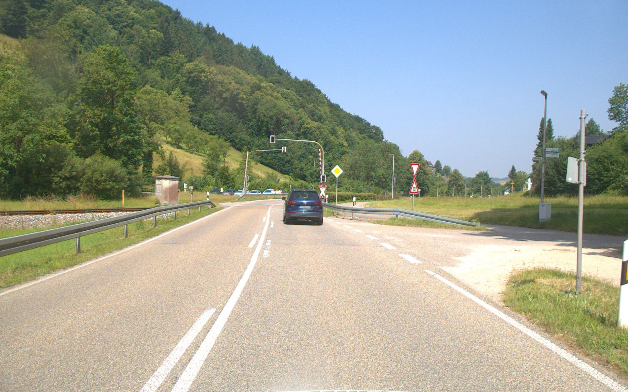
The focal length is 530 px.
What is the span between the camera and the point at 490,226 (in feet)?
84.7

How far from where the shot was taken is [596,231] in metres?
22.6

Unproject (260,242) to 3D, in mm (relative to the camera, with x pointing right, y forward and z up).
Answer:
(-1603, 16100, -1346)

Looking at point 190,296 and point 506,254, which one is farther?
point 506,254

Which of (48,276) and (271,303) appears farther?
(48,276)

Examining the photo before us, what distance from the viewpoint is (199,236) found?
18.0m

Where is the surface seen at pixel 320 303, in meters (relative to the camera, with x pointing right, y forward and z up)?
(0.09, 7.46, -1.43)

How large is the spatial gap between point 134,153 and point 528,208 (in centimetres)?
5161

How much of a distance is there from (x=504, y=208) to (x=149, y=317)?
2827cm

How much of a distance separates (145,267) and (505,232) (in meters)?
16.4

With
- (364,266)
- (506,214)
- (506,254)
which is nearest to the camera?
(364,266)

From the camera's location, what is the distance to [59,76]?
59991 millimetres

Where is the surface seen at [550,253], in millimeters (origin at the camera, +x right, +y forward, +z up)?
(6655, 14982, -1557)

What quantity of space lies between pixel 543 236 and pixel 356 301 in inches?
584

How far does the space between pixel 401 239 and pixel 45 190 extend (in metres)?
45.3

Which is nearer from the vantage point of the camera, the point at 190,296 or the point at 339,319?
the point at 339,319

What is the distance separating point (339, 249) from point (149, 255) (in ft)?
16.3

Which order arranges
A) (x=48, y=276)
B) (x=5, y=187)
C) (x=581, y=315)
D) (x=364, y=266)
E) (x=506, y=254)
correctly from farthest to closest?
1. (x=5, y=187)
2. (x=506, y=254)
3. (x=364, y=266)
4. (x=48, y=276)
5. (x=581, y=315)

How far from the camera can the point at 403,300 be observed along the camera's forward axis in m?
7.84

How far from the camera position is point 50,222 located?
26831 mm

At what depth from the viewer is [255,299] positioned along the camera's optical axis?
25.6 ft

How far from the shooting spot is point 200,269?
10630 mm

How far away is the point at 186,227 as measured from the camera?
847 inches
